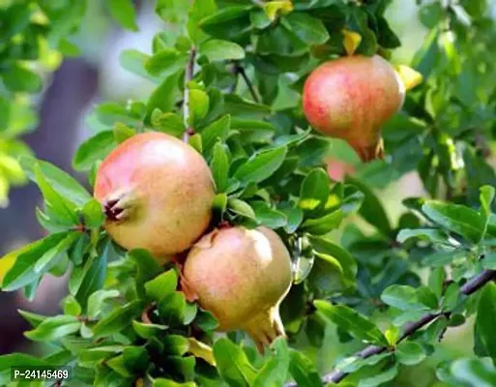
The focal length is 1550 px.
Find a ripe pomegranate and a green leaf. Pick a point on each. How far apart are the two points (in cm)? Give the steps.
Ripe pomegranate: at (155, 193), depth ~ 98.2 cm
Green leaf: at (352, 322), depth ~ 101.2 cm
Difference across the image ~ 15.2 cm
Depth difference = 101.2 - 98.2 = 3.0 cm
Straight-line distance = sqrt(difference across the image**2 + depth difference**2) = sqrt(15.2**2 + 3.0**2) = 15.5 cm
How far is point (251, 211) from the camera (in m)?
0.993
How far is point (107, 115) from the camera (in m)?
1.230
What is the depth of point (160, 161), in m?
0.989
